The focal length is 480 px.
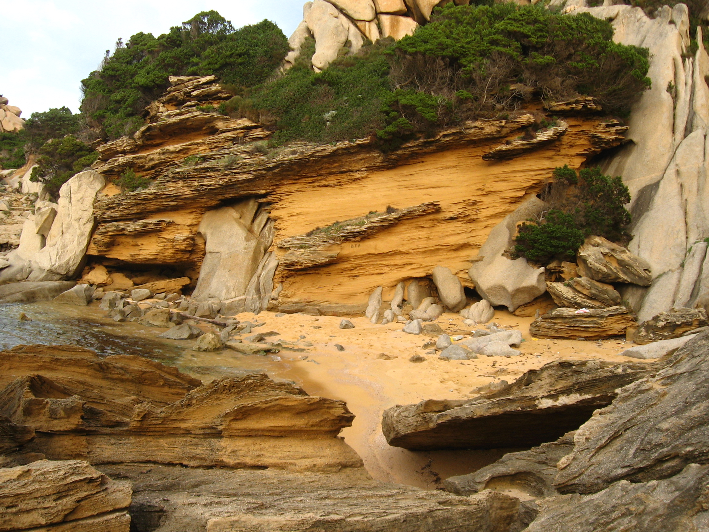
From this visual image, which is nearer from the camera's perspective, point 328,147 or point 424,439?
point 424,439

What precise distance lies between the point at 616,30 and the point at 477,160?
8.44 m

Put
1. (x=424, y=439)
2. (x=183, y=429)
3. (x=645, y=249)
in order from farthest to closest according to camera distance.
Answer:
(x=645, y=249) → (x=424, y=439) → (x=183, y=429)

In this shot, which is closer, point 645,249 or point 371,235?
point 645,249

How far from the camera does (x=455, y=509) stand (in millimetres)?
3990

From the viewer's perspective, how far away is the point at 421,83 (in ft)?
62.8

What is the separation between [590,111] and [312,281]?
11305mm

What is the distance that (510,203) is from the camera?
660 inches

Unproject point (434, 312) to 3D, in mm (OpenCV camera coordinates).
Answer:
(2604, 1538, 15610)

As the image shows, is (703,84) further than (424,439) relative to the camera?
Yes

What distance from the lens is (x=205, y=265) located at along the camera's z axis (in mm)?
20343

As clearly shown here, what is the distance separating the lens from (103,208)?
2129cm

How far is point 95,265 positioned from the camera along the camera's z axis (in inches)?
915

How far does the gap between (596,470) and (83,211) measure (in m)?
24.3

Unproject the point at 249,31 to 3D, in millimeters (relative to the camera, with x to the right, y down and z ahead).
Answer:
(-5954, -13263, 27056)

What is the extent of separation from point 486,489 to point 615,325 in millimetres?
8928

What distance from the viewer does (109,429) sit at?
494 cm

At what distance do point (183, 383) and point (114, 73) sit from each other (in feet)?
94.7

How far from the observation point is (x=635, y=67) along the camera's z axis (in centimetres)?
1635

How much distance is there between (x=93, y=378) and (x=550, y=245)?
41.0ft

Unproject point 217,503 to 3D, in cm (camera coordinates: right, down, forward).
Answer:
(-113, 196, 388)

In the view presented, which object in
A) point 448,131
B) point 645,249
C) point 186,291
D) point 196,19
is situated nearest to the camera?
point 645,249

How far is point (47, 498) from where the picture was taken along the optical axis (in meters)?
3.17
